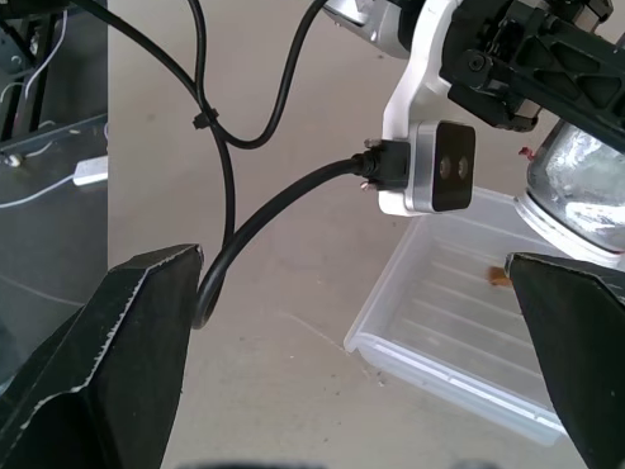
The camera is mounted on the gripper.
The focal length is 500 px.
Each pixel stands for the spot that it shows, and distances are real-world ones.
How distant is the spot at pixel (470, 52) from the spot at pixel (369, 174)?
Somewhere around 5.7 centimeters.
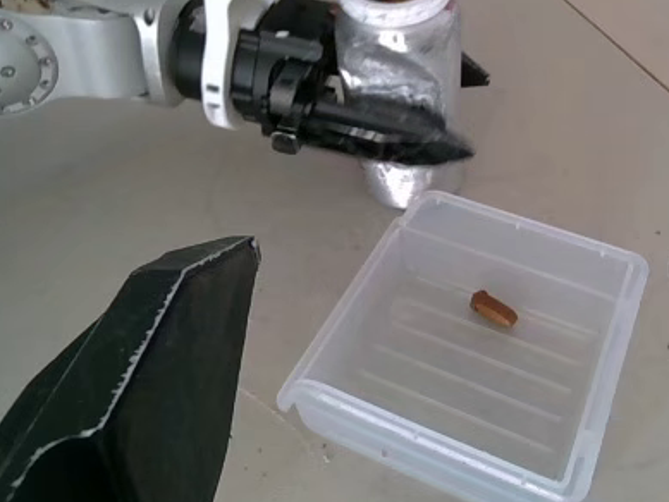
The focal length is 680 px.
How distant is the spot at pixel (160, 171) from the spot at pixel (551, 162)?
Somewhere around 20.5 centimeters.
